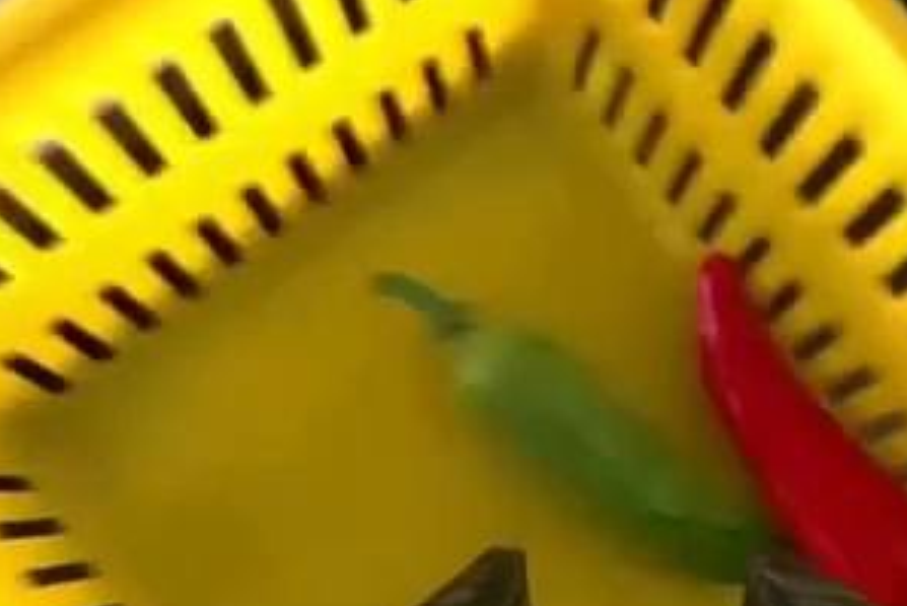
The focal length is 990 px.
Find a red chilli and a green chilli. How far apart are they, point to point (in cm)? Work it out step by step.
Red chilli: pixel (814, 467), depth ~ 12.9 cm
Green chilli: pixel (582, 443), depth ~ 13.2 cm
Difference in the image plane ~ 3.0 cm
Depth difference = 13.2 - 12.9 = 0.3 cm
Straight-line distance = sqrt(difference in the image plane**2 + depth difference**2) = sqrt(3.0**2 + 0.3**2) = 3.0 cm
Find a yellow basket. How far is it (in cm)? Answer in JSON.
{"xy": [187, 330], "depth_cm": 13.8}
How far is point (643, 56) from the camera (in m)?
0.123
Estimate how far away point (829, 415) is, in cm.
13.2
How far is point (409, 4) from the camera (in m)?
0.119
